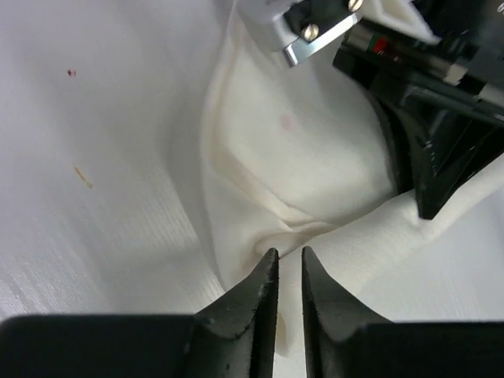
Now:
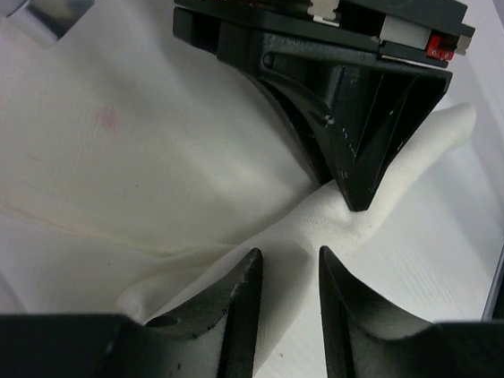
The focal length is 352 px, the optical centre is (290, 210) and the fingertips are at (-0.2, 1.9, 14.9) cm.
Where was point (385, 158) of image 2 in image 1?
[459, 182]
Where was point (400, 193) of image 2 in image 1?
[461, 212]
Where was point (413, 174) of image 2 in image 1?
[474, 198]
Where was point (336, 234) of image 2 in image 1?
[407, 231]
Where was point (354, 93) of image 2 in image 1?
[447, 129]
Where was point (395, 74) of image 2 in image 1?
[482, 122]
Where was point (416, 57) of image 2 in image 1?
[500, 113]
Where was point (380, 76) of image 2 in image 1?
[469, 121]
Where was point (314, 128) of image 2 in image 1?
[413, 148]
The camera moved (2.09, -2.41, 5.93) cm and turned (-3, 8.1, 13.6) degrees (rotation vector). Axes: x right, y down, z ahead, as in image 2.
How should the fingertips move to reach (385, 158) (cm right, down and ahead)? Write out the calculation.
Same point in image 1: (459, 182)
Lens distortion: small
Without the rotation = (459, 182) rotated by (3, -8.1, -13.6) degrees = (390, 134)
Parallax in y = 134 - 158 = -24 px
Pixels from centre = 134 - 210 = -76 px
Depth = (focal length * move down - pixels from centre * move ahead) / parallax = (352 * (-2.41) - (-76) * 5.93) / (-24) = (-848.32 - (-450.68)) / (-24) = -397.64 / (-24) = 16.6 cm
Right of the camera = (x - centre x) * depth / focal length = (385 - 290) * 16.6 / 352 = 4.5 cm
Down from the camera = (y - centre y) * depth / focal length = (158 - 210) * 16.6 / 352 = -2.5 cm
From the fingertips = (right, down, depth) - fingertips = (4.5, -2.5, 16.6) - (-0.2, 1.9, 14.9) = (4.7, -4.4, 1.7) cm
Would closing now pinch that exact spot? no
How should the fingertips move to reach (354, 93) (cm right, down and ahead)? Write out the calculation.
Same point in image 1: (447, 129)
Lens distortion: small, but the shift is too small to rely on once the turn is undone
Depth by eye ~ 13.7 cm
Right of the camera = (x - centre x) * depth / focal length = (354 - 290) * 13.7 / 352 = 2.5 cm
Down from the camera = (y - centre y) * depth / focal length = (93 - 210) * 13.7 / 352 = -4.6 cm
From the fingertips = (right, down, depth) - fingertips = (2.5, -4.6, 13.7) - (-0.2, 1.9, 14.9) = (2.7, -6.5, -1.2) cm
Would closing now pinch that exact spot? no
